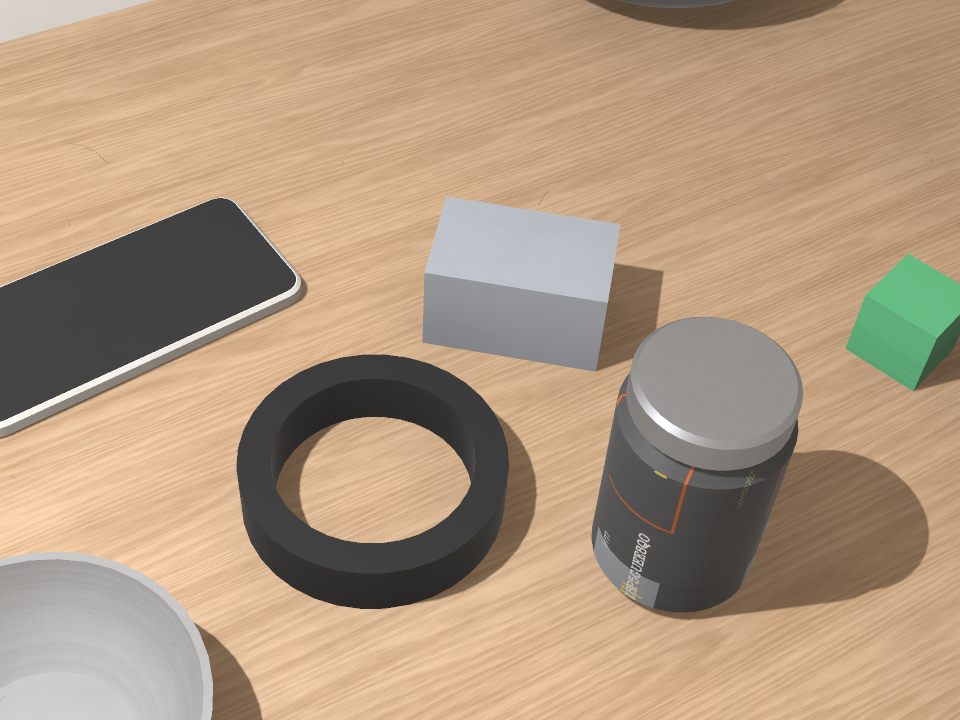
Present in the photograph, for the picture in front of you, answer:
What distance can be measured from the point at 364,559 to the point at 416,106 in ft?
0.91

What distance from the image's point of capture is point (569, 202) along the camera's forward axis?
2.160ft

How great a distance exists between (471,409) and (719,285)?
14.7cm

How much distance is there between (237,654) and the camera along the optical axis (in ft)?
1.64

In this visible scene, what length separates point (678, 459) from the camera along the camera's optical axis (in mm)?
451

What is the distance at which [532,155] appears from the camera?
678 millimetres

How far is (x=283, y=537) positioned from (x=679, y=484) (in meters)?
0.14

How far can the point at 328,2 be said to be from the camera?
74.9cm

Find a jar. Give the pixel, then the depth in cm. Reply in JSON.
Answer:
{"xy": [695, 462], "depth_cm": 44.9}

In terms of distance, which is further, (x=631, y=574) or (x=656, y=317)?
(x=656, y=317)

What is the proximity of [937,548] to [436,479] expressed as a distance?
0.19 m

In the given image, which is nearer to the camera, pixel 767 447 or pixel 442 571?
pixel 767 447

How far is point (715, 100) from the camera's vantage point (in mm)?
712

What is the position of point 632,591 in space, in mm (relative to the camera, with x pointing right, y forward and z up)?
(55, 512, -83)

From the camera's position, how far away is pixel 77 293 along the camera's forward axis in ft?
1.95

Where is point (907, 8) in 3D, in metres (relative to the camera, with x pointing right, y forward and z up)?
(0.233, 0.772, 0.191)

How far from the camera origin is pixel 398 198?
654 millimetres

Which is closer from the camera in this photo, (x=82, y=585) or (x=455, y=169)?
(x=82, y=585)
